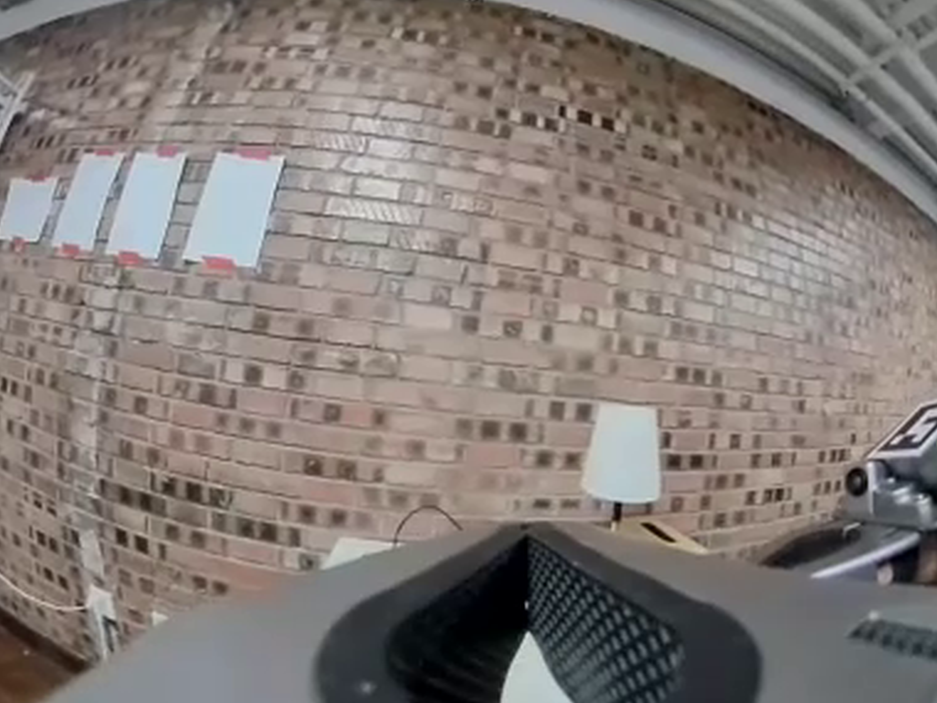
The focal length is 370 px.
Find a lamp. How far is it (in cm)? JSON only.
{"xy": [622, 452], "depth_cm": 65.3}
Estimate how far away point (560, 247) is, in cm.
92.4
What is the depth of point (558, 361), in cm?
89.3
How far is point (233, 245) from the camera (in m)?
0.757
